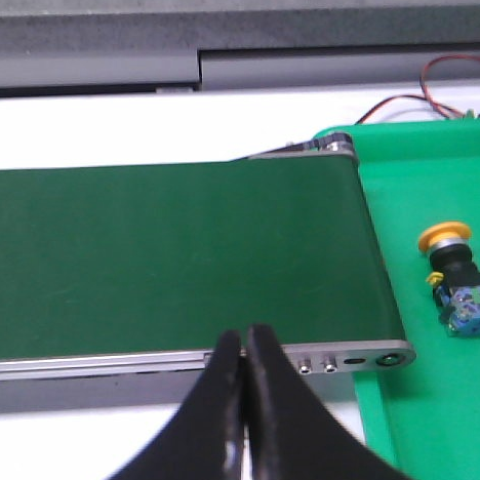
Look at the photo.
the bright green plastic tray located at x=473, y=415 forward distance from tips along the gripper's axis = 15.4 cm
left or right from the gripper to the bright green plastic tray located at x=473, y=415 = right
